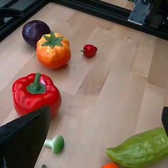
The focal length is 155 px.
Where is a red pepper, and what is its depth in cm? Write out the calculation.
Location: (36, 92)
Edge pixels: (12, 95), (60, 95)
Size in the image = 60 - 12 = 48 px
Actual size ≈ 7.1 cm
Depth = focal length · actual size / size in the image = 155 · 7.1 / 48 = 22.9 cm
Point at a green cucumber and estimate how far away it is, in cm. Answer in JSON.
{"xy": [141, 150], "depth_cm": 23.5}
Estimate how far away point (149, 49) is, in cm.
44.4
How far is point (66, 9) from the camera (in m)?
0.510
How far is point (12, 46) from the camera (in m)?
0.386
